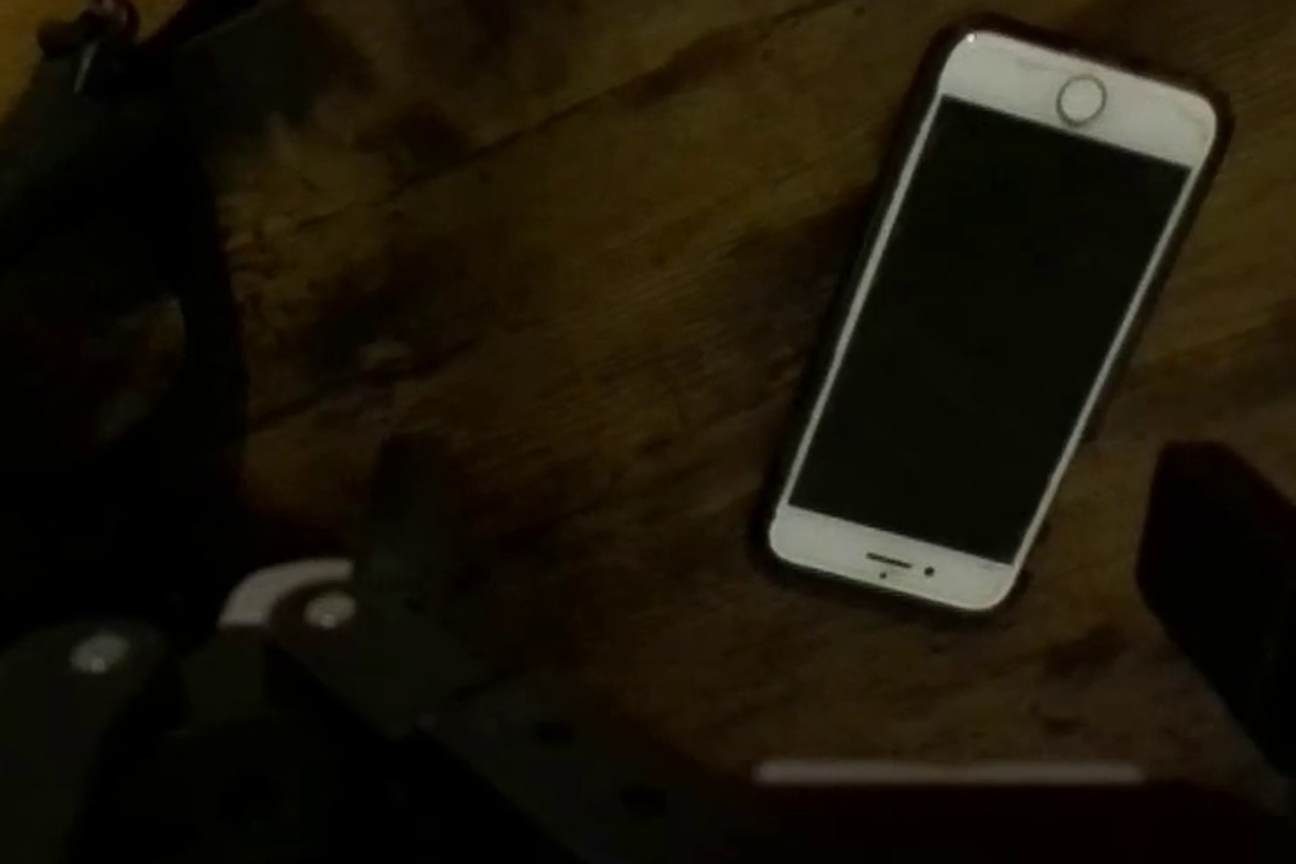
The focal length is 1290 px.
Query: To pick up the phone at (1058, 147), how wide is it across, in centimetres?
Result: 6.7 centimetres
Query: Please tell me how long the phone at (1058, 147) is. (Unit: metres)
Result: 0.136 metres
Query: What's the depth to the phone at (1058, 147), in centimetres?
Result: 29.1 centimetres
